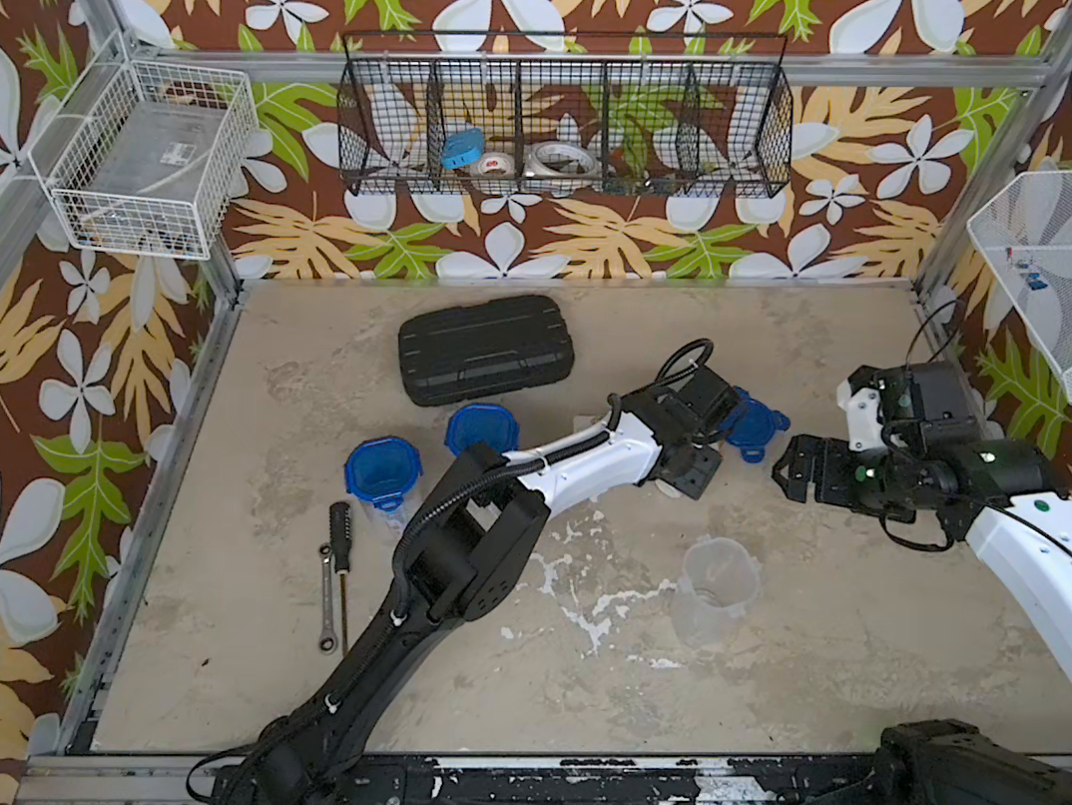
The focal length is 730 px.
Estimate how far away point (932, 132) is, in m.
1.049
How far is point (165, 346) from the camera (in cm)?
109.1
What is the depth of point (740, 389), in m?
1.085
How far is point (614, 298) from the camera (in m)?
1.225
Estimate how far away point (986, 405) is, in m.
1.129
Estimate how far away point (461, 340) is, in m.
1.090
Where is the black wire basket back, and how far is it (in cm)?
(635, 115), 99.3 cm
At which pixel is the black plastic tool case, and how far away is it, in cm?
(463, 352), 106.0 cm
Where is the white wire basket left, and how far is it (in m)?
(150, 158), 0.871 m
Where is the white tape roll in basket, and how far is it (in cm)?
(556, 154), 100.3 cm
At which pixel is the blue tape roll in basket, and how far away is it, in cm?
(462, 148), 97.4 cm
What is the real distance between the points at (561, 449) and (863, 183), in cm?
75.4
